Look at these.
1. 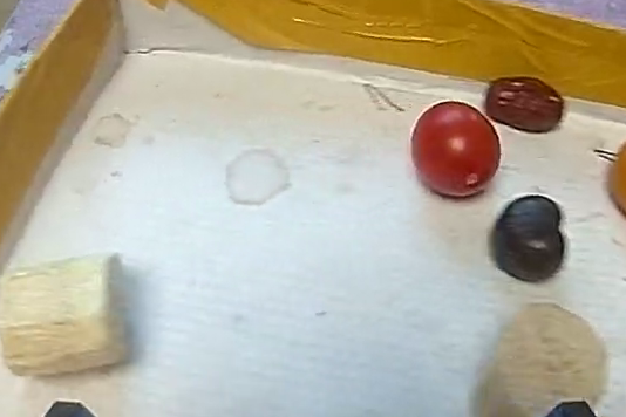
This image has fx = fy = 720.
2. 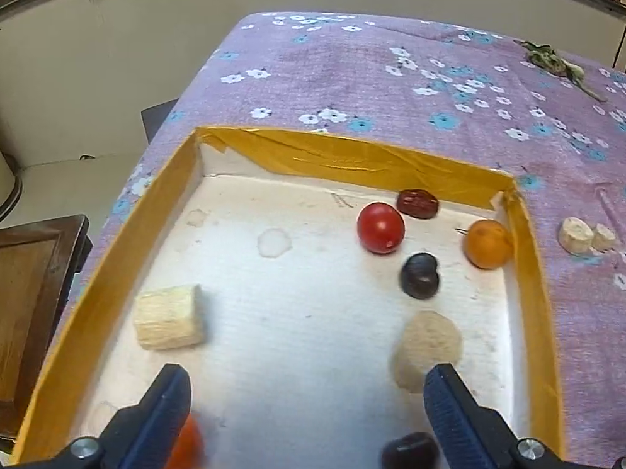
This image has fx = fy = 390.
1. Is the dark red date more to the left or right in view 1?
right
